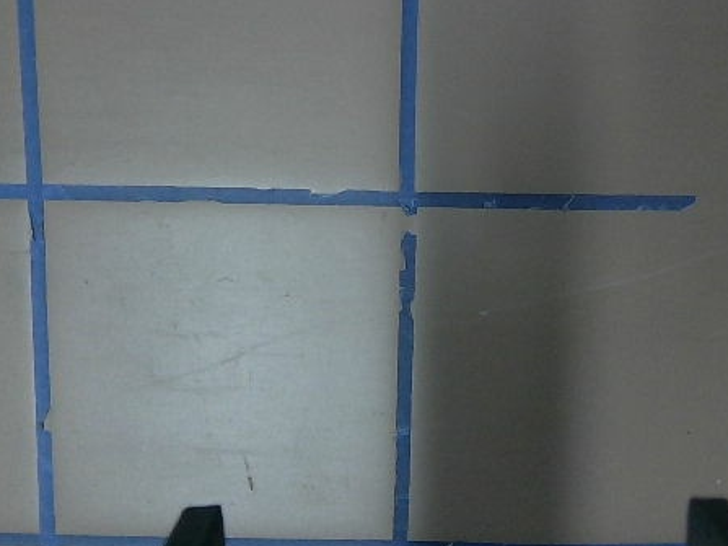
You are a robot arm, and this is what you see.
point (162, 181)–point (308, 232) distance (centimeters): 10.0
point (162, 181) camera distance (centimeters): 49.3
estimated depth of point (308, 232) (centimeters): 49.5
point (23, 88) distance from viewpoint (centimeters): 48.6
